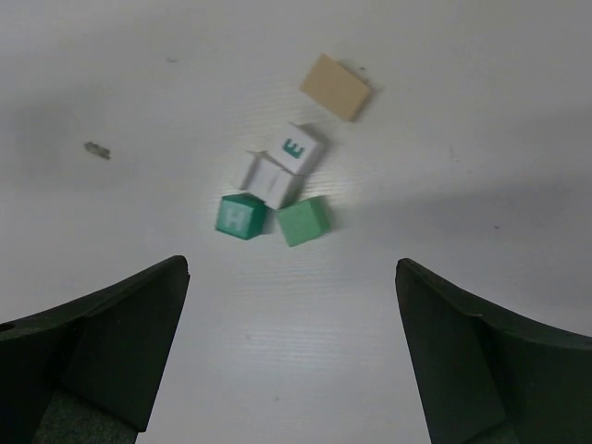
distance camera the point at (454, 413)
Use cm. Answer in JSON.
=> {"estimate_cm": 9.1}
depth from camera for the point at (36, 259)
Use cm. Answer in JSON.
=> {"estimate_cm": 38.2}
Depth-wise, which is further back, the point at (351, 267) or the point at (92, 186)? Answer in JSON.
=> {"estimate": "point at (92, 186)"}
